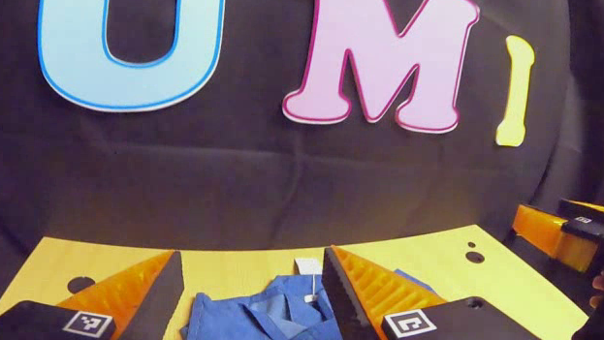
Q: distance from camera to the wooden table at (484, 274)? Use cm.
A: 61.7 cm
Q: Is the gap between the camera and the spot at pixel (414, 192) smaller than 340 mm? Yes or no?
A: no
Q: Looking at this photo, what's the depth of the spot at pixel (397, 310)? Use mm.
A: 99 mm
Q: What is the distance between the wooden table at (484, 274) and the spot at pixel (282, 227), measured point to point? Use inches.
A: 20.3 in
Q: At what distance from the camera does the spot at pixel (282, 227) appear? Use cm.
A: 69.4 cm
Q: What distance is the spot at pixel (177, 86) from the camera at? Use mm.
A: 472 mm
